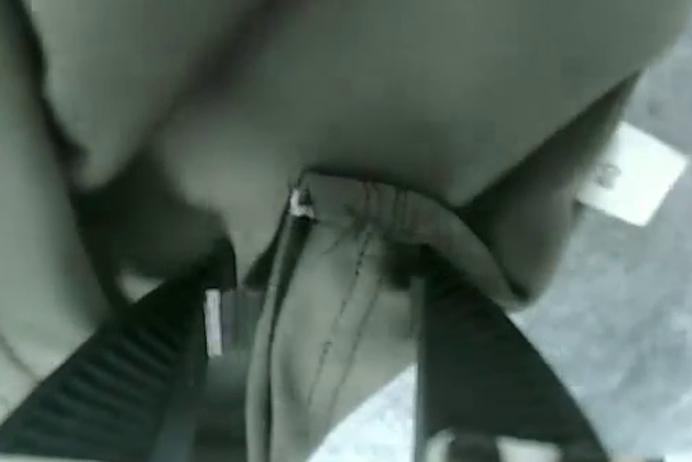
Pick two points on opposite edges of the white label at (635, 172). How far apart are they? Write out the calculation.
Real size ≈ 1.9 cm
Edges: (608, 216), (657, 138)
Size in pixels = √((657 − 608)² + (216 − 138)²) = 92 px
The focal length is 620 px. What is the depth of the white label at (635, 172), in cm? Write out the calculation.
Distance from the camera = focal length × real size / size in pixels = 620 × 1.9 / 92 = 12.8 cm
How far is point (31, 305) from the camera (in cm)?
11.9
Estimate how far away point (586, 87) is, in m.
0.110
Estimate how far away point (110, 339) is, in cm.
10.1
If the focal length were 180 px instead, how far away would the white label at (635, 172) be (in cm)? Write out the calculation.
Distance from the camera = focal length × real size / size in pixels = 180 × 1.9 / 92 = 3.7 cm
